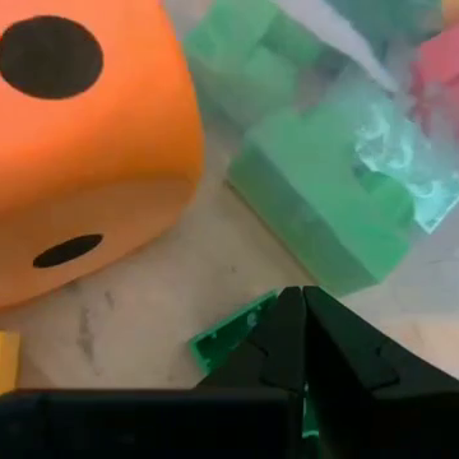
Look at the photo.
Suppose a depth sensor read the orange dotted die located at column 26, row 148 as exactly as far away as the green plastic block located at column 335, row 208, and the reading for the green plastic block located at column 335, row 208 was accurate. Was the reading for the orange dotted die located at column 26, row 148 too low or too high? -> Too high.
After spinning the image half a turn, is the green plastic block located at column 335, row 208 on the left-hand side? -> Yes.
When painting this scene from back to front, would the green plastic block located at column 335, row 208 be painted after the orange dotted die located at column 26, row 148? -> No.
